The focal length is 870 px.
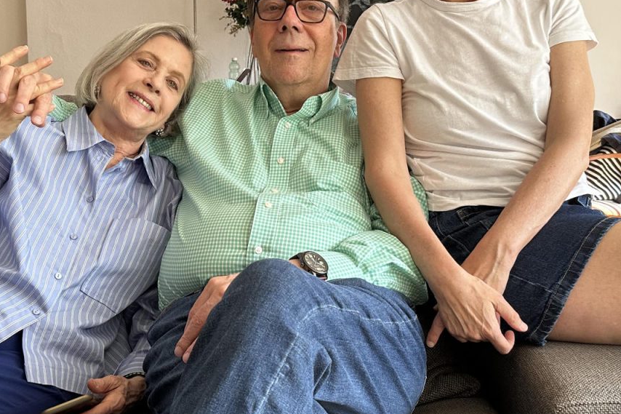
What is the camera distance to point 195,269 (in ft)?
5.01

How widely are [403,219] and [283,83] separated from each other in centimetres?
42

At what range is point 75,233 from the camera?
1.57 m

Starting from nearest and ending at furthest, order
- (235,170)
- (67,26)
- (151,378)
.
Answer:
(151,378)
(235,170)
(67,26)

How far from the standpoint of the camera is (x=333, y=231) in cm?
156

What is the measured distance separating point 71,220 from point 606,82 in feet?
15.2

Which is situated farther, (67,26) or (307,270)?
(67,26)

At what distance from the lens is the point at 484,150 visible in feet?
5.34

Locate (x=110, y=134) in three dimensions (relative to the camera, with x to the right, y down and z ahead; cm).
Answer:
(-39, -14, 167)

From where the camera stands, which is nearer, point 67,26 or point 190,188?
point 190,188

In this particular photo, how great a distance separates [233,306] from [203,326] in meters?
0.07

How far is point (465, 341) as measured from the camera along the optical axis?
1.54 meters

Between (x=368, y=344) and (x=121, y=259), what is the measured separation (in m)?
0.55

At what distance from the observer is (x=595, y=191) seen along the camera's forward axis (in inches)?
83.1

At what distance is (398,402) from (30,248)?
69 cm

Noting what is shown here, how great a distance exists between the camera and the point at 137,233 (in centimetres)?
162

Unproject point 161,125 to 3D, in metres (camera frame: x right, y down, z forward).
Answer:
(-0.30, -0.16, 1.72)

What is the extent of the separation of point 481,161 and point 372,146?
0.66 ft

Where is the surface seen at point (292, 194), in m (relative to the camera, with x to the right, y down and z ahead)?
(-0.03, -0.02, 1.60)

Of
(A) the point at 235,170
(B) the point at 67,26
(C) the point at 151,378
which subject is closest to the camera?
(C) the point at 151,378

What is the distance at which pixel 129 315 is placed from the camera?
1.65 metres

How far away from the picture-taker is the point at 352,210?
1.62 m
